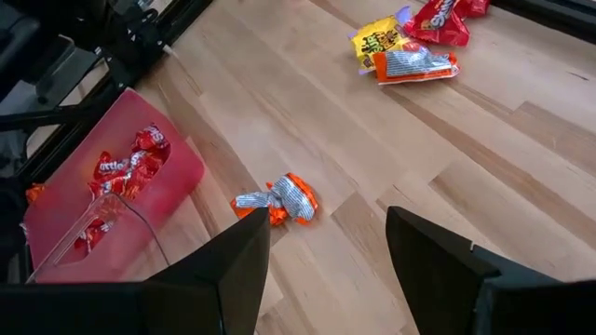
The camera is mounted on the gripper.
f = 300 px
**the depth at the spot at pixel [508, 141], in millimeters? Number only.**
264

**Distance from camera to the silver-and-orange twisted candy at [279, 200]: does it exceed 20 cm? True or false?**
True.

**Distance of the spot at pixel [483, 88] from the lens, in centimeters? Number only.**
28.9

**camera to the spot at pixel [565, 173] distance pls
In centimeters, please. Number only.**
23.8

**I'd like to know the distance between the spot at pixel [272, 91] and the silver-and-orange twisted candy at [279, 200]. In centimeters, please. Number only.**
16.4

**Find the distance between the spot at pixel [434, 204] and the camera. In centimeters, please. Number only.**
27.3

